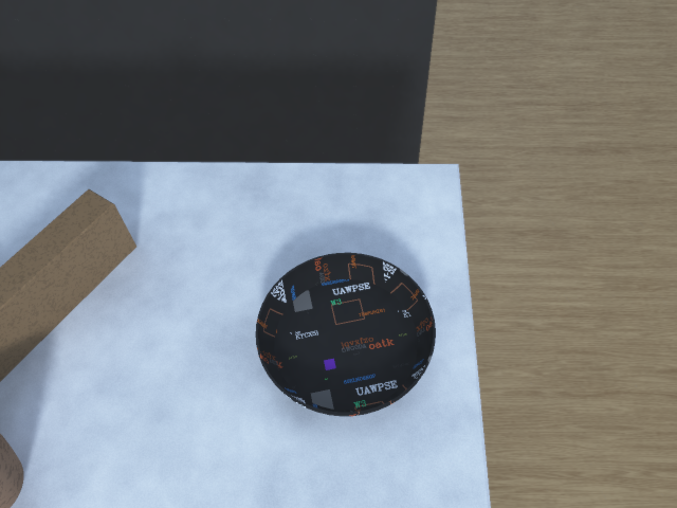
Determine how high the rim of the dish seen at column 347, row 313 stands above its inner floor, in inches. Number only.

0.8

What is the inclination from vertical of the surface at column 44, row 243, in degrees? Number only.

90

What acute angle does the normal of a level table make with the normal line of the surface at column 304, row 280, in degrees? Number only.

63

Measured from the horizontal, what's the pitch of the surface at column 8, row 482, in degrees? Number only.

81

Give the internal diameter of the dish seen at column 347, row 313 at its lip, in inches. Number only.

4.4

